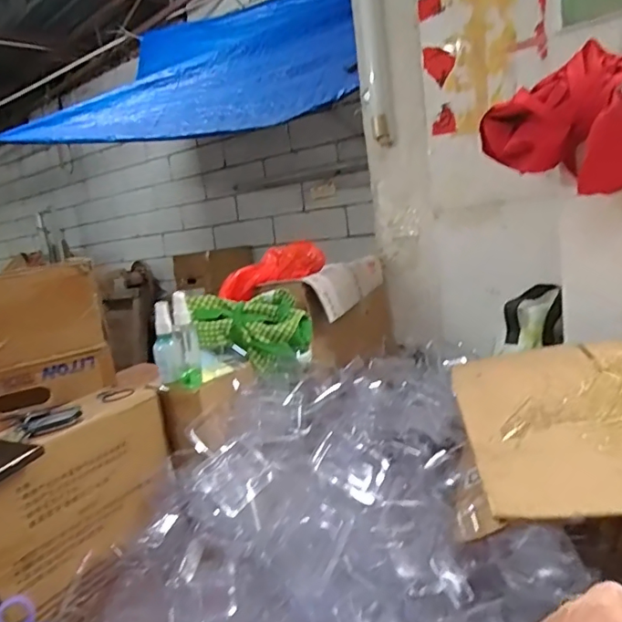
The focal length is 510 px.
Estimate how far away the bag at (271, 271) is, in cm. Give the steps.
Endpoints: (218, 293), (322, 251)
Real span ~ 21.4 cm
Span in pixels = sqrt((322 - 218)**2 + (293 - 251)**2) = 112 px
Depth = focal length * real span / span in pixels = 510 * 21.4 / 112 = 97.4 cm
